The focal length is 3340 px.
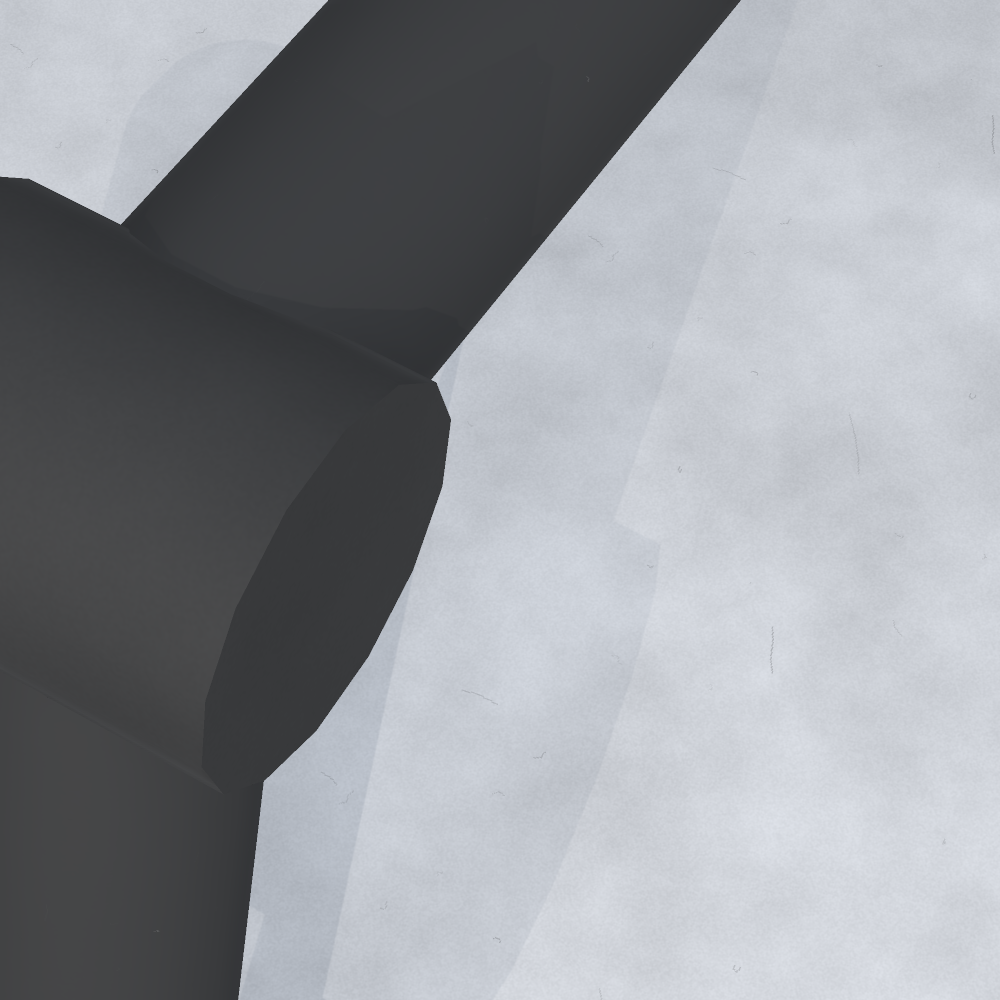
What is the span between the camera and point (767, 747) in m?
0.89

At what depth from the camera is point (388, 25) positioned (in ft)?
1.50

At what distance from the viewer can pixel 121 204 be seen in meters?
0.98

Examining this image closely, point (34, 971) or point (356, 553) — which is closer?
point (356, 553)

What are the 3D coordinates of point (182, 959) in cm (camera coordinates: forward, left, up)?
(48.1, 4.6, -6.6)

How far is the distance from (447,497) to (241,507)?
0.53 meters

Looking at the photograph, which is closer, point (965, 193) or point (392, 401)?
point (392, 401)

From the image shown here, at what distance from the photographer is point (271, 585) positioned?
40.8cm

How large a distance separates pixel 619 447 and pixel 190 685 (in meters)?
0.54

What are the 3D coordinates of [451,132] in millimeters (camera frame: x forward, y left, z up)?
(450, 7, 50)

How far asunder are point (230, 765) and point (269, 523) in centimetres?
4.0

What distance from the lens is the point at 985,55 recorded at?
1.01 m

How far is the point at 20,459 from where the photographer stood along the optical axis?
410 mm

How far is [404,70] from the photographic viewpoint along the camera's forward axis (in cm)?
45.2

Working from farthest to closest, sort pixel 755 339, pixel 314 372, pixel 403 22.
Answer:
pixel 755 339, pixel 403 22, pixel 314 372

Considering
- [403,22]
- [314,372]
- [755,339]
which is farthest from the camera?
[755,339]

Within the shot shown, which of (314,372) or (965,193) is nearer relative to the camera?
(314,372)

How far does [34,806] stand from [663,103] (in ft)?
1.92

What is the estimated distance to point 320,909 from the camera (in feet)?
2.84

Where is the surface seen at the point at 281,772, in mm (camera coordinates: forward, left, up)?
(886, 58, -72)

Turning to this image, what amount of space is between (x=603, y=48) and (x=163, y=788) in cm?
12.0

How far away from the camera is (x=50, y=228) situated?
428 millimetres
